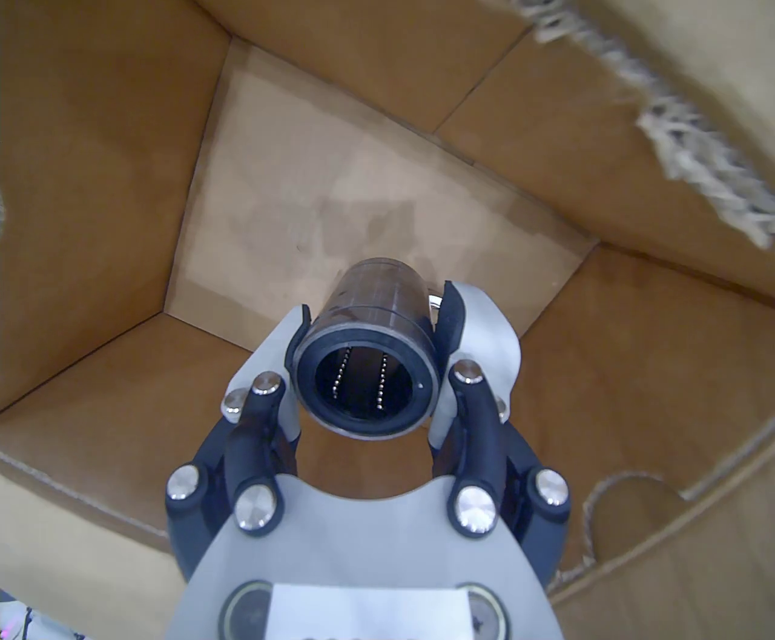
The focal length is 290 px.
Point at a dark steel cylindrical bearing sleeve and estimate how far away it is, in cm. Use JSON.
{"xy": [369, 296], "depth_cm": 11.0}
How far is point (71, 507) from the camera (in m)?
0.125
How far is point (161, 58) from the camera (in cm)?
13.3
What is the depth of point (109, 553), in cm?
12.8
